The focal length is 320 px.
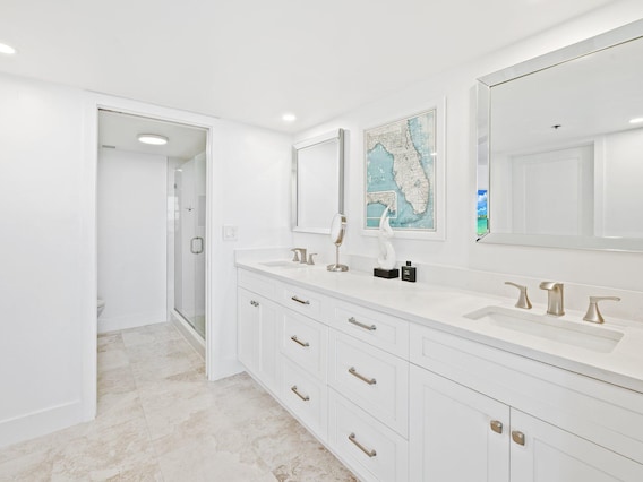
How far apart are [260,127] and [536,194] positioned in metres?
2.08

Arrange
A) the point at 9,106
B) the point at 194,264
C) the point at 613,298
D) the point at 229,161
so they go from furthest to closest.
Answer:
the point at 194,264 > the point at 229,161 > the point at 9,106 > the point at 613,298

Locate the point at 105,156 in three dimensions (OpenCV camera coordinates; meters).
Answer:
(-2.38, -0.93, 3.41)

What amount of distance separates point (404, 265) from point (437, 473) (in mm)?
1063

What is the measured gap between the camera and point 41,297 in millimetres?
1811

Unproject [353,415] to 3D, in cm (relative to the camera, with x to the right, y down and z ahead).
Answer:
(15, 82, 152)

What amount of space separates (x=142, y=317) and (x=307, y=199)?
252cm

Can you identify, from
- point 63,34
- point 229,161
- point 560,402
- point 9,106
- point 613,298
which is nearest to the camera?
point 560,402

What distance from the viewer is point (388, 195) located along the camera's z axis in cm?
211

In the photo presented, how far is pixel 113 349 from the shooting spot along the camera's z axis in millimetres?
2996

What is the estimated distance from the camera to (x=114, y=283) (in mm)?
3503

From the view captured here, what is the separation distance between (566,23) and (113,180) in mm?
3933

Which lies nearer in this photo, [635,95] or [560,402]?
[560,402]

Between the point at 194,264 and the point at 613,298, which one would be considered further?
the point at 194,264

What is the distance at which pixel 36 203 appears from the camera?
5.83 ft

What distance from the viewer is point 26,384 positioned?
1.78 metres

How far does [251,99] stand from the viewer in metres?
2.14

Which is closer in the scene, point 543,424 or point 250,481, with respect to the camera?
point 543,424

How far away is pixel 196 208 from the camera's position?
10.8ft

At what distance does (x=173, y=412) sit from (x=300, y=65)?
2.27 meters

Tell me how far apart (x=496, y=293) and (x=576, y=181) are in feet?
1.87

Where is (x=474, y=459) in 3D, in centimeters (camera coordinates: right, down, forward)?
(49, 71, 106)

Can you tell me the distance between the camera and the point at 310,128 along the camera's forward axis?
274 centimetres
